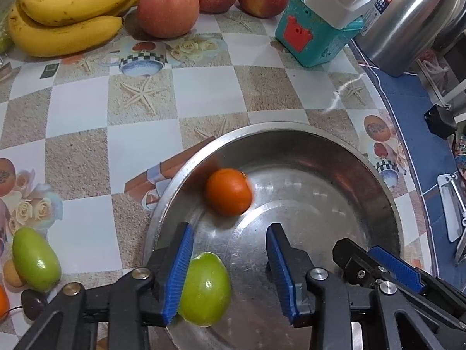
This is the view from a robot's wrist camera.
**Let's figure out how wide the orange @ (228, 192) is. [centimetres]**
3.4 centimetres

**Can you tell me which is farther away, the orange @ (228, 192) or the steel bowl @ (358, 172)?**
the steel bowl

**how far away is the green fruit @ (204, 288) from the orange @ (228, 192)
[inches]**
2.7 inches

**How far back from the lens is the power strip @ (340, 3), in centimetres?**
16.2 centimetres

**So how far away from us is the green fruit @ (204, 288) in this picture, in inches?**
5.4 inches

